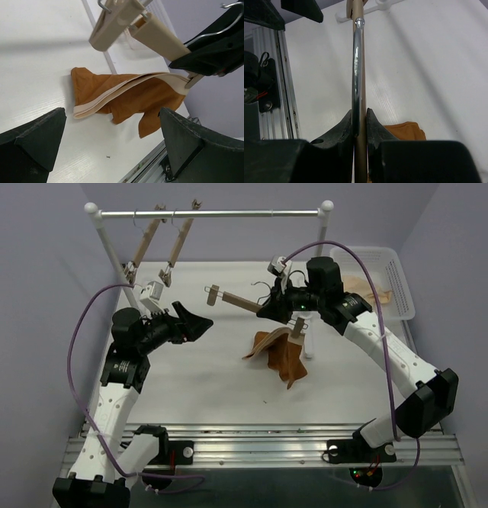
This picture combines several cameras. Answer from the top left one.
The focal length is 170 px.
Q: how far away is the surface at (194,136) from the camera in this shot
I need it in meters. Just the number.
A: 0.083
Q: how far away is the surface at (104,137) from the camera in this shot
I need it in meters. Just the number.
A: 0.470
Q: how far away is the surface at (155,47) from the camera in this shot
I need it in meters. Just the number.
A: 0.204
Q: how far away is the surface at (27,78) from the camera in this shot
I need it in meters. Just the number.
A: 0.382
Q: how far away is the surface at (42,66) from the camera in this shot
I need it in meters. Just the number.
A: 0.414
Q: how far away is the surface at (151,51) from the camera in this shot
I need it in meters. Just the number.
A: 0.797
